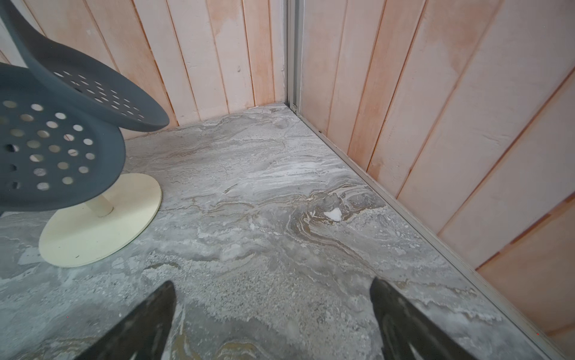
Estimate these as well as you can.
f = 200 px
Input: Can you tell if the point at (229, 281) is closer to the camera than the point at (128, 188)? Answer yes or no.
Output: yes
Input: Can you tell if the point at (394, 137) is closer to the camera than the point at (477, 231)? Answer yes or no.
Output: no
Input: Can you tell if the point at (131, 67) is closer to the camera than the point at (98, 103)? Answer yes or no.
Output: no
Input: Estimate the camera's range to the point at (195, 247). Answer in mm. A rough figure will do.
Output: 238mm
